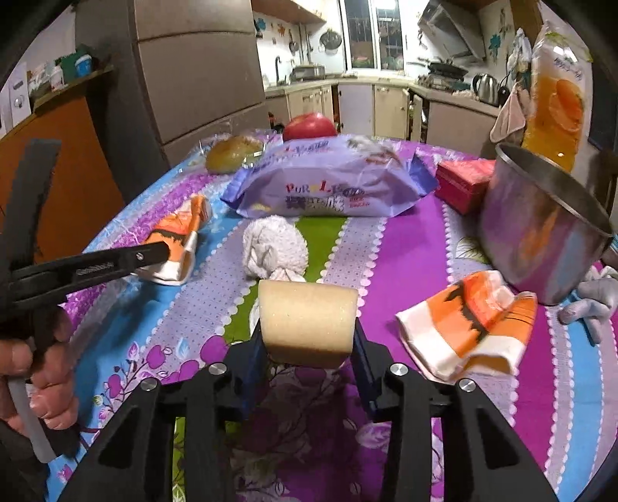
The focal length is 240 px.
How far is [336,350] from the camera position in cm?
9.6

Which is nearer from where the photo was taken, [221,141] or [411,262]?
[411,262]

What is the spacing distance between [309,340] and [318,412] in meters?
0.047

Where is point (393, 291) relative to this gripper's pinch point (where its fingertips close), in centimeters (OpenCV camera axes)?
(5.8, -1.8, 2.7)

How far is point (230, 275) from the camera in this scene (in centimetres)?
18.0

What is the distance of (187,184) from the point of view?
1.069ft

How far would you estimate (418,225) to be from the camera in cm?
20.2

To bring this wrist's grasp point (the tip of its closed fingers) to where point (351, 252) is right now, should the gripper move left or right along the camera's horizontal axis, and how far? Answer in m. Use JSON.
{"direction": "right", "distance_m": 0.033}

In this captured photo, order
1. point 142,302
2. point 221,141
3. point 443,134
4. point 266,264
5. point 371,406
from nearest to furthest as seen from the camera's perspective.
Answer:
point 371,406, point 266,264, point 142,302, point 221,141, point 443,134

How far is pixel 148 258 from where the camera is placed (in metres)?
0.150

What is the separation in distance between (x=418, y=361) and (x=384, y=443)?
50mm

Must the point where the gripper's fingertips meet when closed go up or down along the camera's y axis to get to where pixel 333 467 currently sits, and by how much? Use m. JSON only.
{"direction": "down", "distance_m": 0.063}

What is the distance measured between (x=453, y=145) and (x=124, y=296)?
1.463 meters

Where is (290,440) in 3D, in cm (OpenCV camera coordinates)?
(-0.9, 9.0, 9.7)

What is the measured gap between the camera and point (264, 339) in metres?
0.100

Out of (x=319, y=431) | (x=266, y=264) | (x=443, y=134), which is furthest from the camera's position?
(x=443, y=134)

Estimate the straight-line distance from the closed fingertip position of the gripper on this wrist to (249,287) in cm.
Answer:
6.3

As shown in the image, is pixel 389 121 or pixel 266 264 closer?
pixel 266 264

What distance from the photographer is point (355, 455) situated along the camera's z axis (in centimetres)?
8.8

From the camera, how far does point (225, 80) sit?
603 millimetres

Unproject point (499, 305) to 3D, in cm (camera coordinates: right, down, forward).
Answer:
(13.1, 2.8, 12.2)

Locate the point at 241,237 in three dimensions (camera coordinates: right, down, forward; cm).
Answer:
(-6.1, -2.5, 21.2)

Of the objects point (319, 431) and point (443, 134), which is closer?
point (319, 431)

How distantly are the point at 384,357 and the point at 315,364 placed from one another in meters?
0.038

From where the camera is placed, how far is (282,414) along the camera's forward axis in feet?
0.351

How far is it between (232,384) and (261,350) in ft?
0.085
